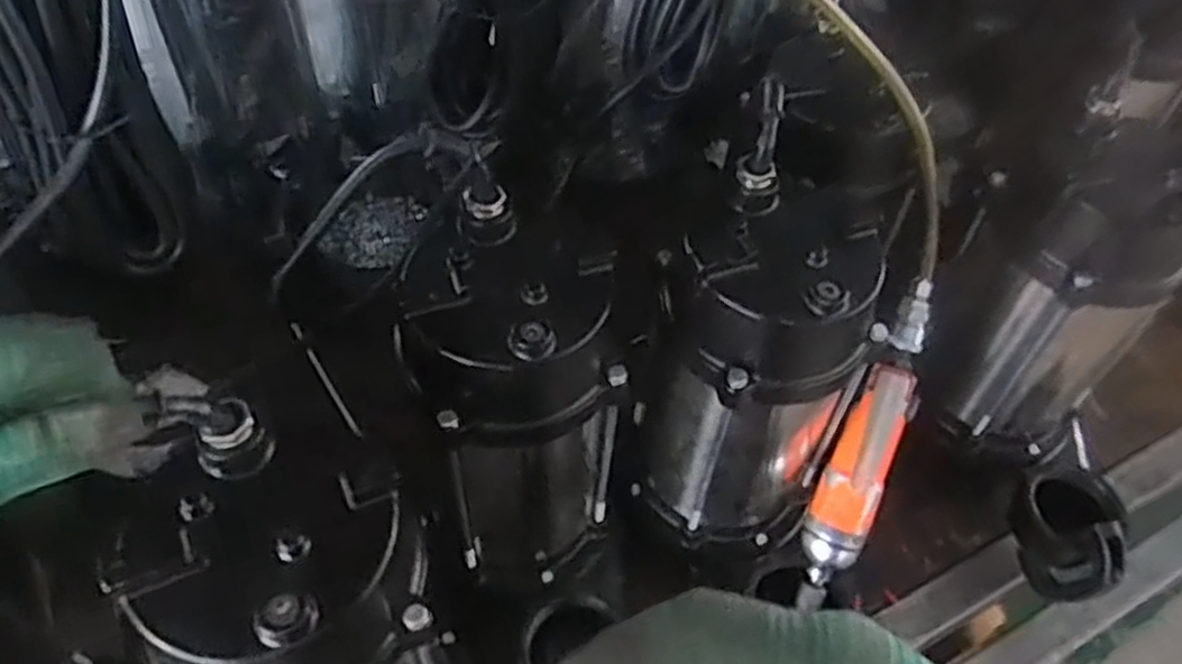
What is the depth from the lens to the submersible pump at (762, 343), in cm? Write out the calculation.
Edges: (782, 82), (683, 544)
Real size across the line of sight ≈ 30.2 cm
Size in the image = sqrt((782 - 683)^2 + (544 - 82)^2) = 472 px
Focal length ≈ 890 px
Depth = focal length * real size / size in the image = 890 * 30.2 / 472 = 56.9 cm
